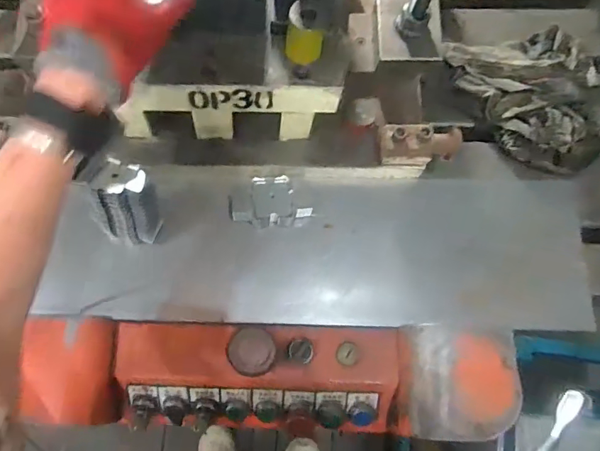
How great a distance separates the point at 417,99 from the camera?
26.06 inches

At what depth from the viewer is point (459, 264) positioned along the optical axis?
0.59 metres

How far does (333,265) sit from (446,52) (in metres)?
0.34

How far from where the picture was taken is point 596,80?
71.2cm

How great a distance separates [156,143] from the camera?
0.60m

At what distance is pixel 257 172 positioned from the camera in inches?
24.76

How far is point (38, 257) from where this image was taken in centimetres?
32.9

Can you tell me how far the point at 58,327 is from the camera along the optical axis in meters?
0.50

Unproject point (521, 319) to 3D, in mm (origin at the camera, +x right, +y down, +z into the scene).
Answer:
(257, 114, 575)

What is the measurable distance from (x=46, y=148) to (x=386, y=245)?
41.8 cm

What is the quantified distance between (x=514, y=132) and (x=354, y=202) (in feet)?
0.76

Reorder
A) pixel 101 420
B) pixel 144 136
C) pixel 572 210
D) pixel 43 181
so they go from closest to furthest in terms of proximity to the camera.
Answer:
pixel 43 181
pixel 101 420
pixel 144 136
pixel 572 210

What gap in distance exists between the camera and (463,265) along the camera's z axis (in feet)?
1.93

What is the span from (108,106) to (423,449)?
49.83 inches

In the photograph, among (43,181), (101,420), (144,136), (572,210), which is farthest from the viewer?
(572,210)

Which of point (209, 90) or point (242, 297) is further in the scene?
point (242, 297)

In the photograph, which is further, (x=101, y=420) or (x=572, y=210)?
(x=572, y=210)

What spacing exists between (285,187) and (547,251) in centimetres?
33.4

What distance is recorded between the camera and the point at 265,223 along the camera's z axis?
59.8cm

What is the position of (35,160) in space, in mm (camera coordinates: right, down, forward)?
(-191, -47, 311)

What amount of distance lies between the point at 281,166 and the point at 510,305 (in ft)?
1.08

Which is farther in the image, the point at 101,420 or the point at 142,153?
the point at 142,153

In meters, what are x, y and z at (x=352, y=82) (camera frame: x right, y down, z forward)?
(0.067, -0.193, 0.664)
